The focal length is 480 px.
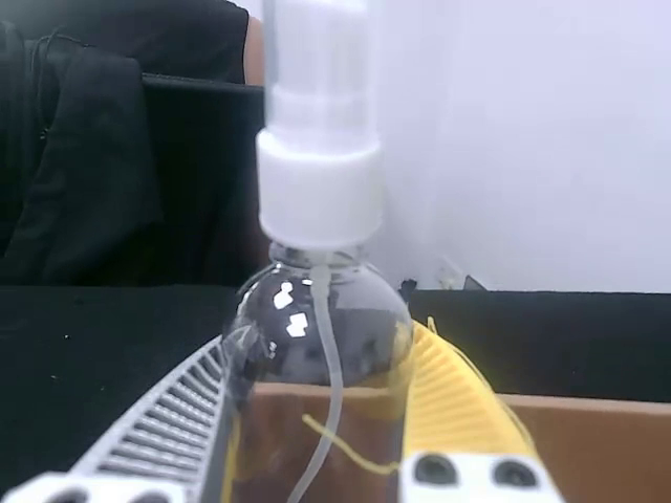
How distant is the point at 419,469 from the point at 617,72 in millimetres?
991

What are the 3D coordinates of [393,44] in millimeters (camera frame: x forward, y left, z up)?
(1413, -207, 593)

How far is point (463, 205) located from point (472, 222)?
6.0 cm

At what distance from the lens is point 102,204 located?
1.388ft

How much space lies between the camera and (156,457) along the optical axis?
0.268 feet

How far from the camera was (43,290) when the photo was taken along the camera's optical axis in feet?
1.114

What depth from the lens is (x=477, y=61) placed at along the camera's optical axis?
121.9 centimetres

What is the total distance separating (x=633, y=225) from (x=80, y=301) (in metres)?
0.882

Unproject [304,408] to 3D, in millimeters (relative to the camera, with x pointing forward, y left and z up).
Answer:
(94, 4, -32)

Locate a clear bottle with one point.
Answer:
(315, 314)

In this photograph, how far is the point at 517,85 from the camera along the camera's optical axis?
108.9 centimetres

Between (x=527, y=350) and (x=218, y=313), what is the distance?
21.7 centimetres

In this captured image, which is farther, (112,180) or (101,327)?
(112,180)

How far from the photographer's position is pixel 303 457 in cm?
9.7

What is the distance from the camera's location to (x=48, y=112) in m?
0.401

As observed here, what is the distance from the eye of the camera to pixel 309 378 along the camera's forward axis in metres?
0.093

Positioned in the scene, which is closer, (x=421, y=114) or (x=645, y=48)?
(x=645, y=48)

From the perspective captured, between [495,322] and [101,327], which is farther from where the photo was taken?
[495,322]
